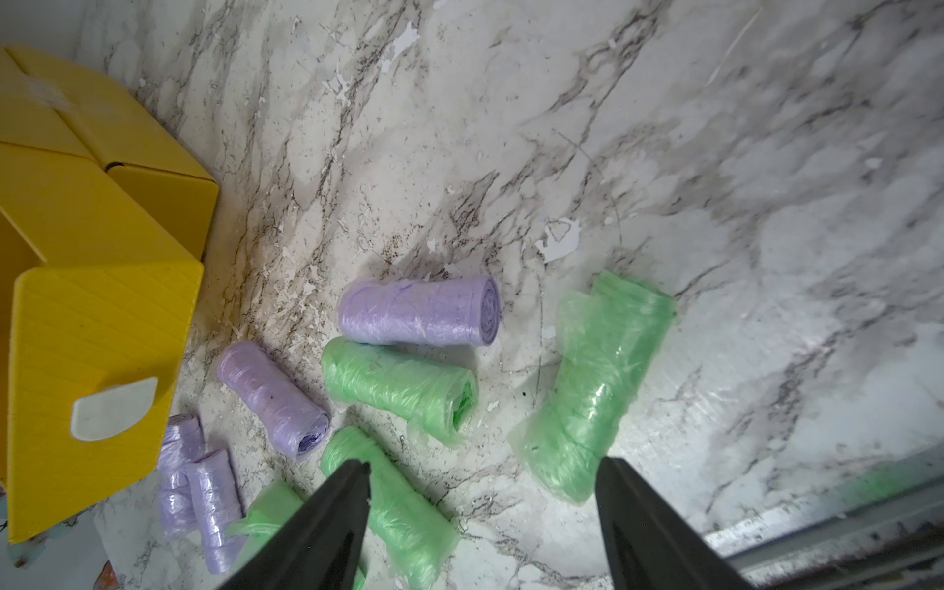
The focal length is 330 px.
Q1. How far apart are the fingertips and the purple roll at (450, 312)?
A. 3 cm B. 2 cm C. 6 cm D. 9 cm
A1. D

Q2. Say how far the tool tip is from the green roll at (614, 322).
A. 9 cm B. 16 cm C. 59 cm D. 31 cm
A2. A

